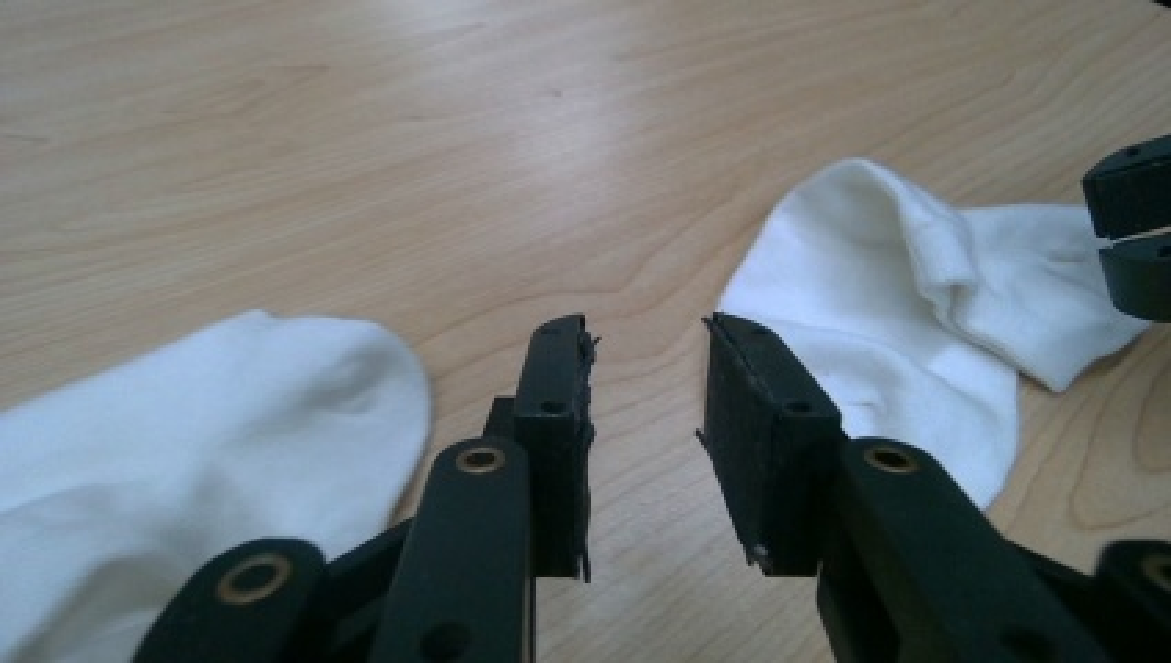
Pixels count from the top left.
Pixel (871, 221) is 20 mm above the table.
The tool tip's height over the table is 40 mm.
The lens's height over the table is 135 mm.
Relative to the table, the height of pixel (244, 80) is 0 mm.
